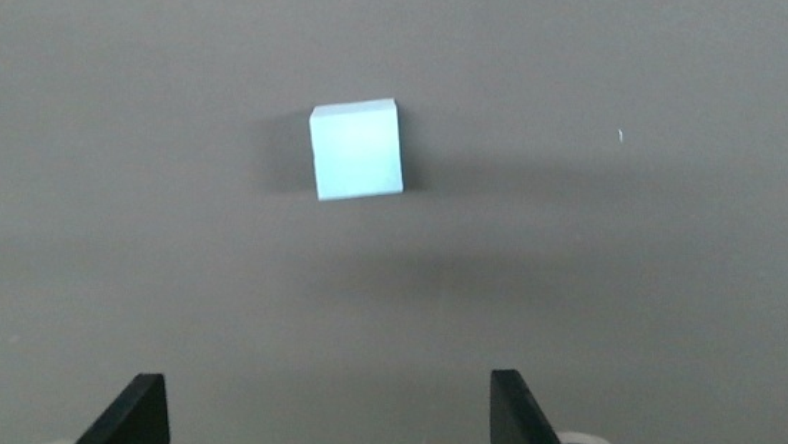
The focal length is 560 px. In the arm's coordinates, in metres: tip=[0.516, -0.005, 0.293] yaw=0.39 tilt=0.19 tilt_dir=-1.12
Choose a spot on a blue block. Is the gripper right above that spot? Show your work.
Blue block: pixel (353, 135)
Going straight down, the gripper lands at: (347, 197)
Gap right in the picture ≈ 0.006 m
Gap up in the picture ≈ 0.043 m
Picture right, in the arm's axes = (cos(yaw), sin(yaw)) = (cos(0.39), sin(0.39)) = (0.925, 0.380)
Picture up, in the arm's axes = (-sin(yaw), cos(yaw)) = (-0.380, 0.925)
Move = gap right × picture right + gap up × picture up = 0.006 × (0.925, 0.380) + 0.043 × (-0.380, 0.925) = (-0.011, 0.042) m
Target = tip + move = (0.516, -0.005) + (-0.011, 0.042) = (0.505, 0.037) m
Length of the move = √((-0.011)² + 0.042²) = 0.043 m
Lined up (within 0.02 m)? 0.043 ≥ 0.02, so no
